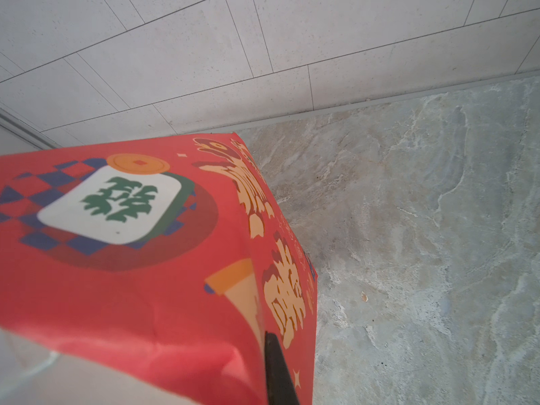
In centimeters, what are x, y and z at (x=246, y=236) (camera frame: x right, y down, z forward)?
(-1.1, 1.5, 10.7)

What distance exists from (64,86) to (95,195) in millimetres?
567

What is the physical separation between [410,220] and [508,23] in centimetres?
27.7

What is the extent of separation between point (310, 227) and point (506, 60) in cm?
37.8

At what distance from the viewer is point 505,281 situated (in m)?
0.265

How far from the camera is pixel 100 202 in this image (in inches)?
3.40

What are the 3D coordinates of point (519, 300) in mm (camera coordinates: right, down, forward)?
(277, 102, 255)

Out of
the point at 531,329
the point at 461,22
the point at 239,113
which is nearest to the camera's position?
the point at 531,329

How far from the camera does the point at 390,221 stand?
32.9cm

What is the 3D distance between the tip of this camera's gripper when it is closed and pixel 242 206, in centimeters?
6.2

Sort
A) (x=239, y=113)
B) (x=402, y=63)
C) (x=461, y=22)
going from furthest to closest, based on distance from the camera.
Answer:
(x=239, y=113) > (x=402, y=63) > (x=461, y=22)

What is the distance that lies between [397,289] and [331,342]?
107mm

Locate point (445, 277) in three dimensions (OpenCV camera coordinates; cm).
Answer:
(21.7, 8.7, 28.3)

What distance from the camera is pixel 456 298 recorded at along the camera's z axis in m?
0.271

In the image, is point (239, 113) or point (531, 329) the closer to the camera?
point (531, 329)

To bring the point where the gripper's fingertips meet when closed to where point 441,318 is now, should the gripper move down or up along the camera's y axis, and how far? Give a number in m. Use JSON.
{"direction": "down", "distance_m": 0.073}

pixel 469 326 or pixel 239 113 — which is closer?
pixel 469 326

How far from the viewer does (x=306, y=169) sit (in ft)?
1.323

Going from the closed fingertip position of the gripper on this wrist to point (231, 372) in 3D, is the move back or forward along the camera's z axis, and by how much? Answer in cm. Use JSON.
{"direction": "back", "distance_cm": 3.2}

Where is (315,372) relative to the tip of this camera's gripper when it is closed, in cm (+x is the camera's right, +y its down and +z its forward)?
(6.0, 14.8, 19.0)

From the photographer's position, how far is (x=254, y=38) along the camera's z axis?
0.366 metres

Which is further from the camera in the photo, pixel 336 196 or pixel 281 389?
pixel 336 196

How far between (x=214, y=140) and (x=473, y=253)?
33.0 cm

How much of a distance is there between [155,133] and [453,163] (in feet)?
1.988

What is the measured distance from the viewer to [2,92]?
49.8 centimetres

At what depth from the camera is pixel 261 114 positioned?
490 millimetres

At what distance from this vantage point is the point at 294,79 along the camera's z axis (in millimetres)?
420
